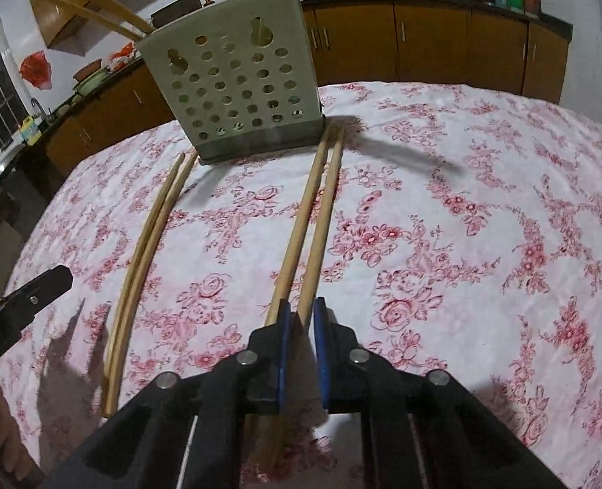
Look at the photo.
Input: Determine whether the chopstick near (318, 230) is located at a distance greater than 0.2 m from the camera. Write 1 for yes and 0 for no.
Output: 0
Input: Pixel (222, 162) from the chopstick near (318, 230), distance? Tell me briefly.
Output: Roughly 0.133 m.
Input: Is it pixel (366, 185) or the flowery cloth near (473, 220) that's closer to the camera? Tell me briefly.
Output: The flowery cloth near (473, 220) is closer to the camera.
